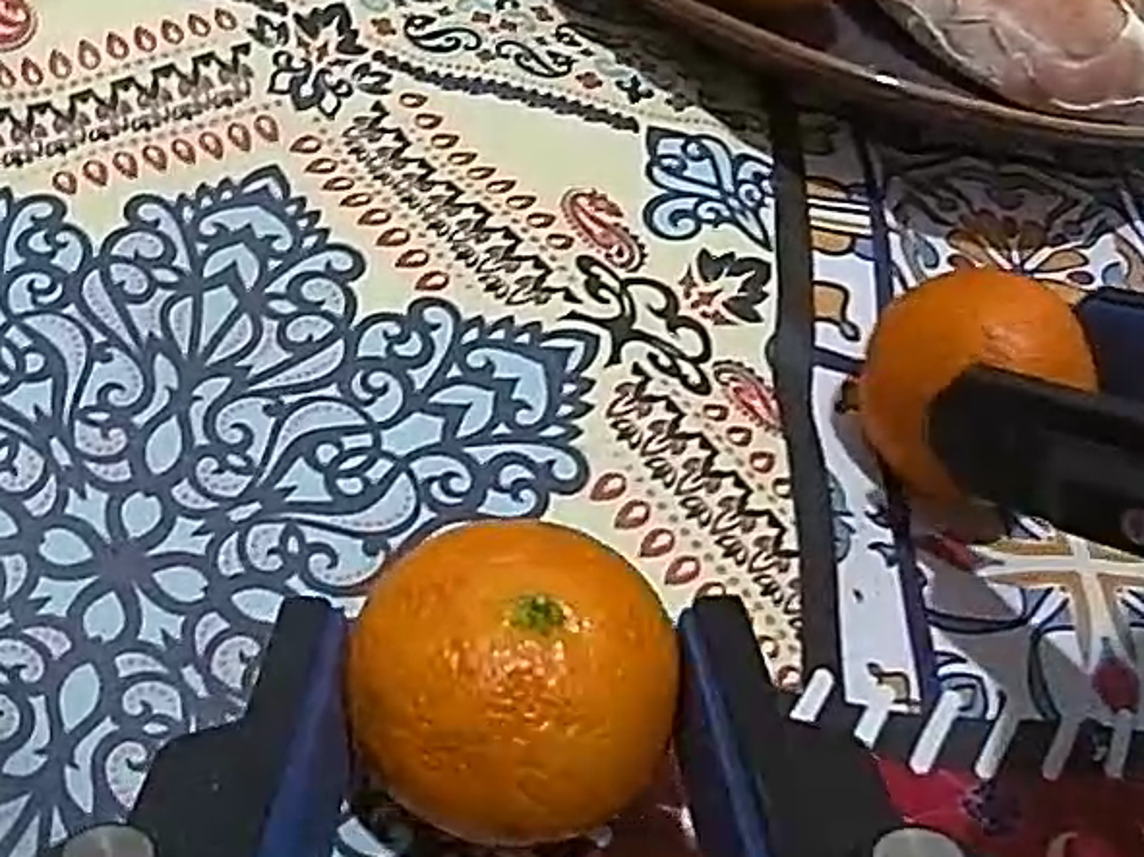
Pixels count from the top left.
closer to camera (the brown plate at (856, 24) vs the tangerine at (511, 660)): the tangerine
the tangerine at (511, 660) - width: 0.03 metres
